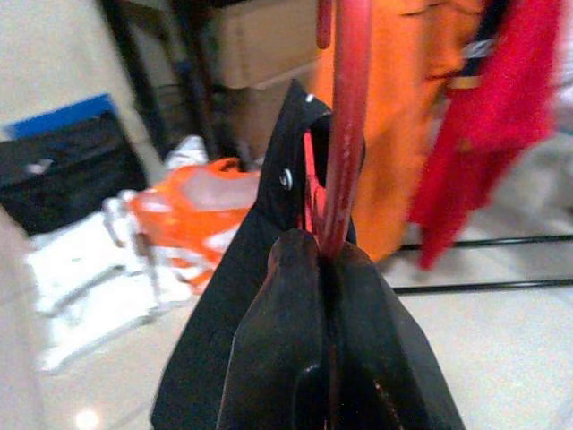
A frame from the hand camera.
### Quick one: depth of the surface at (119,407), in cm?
Around 77.1 cm

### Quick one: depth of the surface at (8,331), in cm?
Around 90.6 cm

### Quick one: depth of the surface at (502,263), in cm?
Around 90.0 cm

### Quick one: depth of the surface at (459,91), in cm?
Around 58.9 cm

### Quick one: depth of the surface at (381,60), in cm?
Around 45.6 cm

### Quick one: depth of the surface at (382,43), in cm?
Around 44.6 cm

